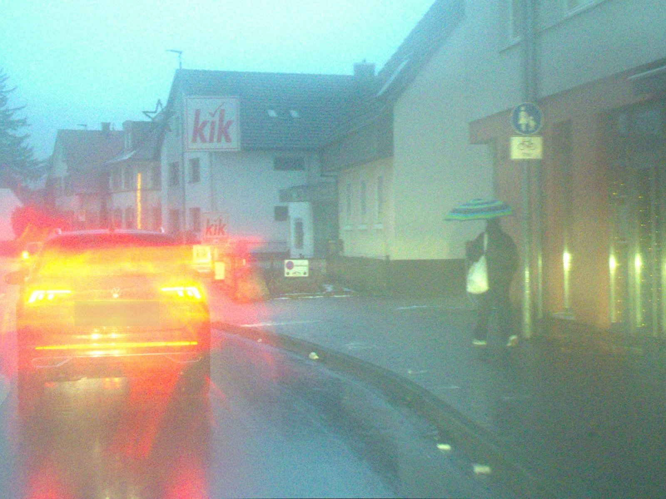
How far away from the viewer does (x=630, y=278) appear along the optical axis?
63.6 feet

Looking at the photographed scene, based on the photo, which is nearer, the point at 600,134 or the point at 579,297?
the point at 600,134

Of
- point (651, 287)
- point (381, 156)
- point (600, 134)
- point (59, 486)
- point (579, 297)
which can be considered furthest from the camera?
point (381, 156)

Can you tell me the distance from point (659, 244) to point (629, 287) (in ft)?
5.14

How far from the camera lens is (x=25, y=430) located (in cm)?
1230

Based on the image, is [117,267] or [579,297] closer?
[117,267]

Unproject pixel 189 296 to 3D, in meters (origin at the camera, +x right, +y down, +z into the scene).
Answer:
(-1.28, 0.42, 12.66)

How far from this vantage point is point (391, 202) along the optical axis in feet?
121

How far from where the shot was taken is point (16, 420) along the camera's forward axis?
40.1ft

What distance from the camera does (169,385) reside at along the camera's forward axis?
12568mm

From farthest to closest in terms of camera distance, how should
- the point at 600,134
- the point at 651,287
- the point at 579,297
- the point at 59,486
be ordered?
the point at 579,297 → the point at 600,134 → the point at 651,287 → the point at 59,486

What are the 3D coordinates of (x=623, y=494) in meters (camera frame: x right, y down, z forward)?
(1.49, 1.25, 7.34)

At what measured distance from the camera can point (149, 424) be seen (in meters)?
12.5

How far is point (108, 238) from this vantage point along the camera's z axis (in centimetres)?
1285

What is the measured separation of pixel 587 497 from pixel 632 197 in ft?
40.9

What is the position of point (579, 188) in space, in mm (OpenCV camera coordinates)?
(3681, -899, 21261)

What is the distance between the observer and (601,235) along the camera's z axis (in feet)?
64.5

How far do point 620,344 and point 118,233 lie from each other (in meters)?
8.81

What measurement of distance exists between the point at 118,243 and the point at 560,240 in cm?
1034

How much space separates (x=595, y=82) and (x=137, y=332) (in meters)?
9.52

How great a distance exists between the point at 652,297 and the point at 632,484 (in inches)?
435

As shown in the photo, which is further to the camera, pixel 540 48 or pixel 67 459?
pixel 540 48

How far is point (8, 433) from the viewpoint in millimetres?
12176
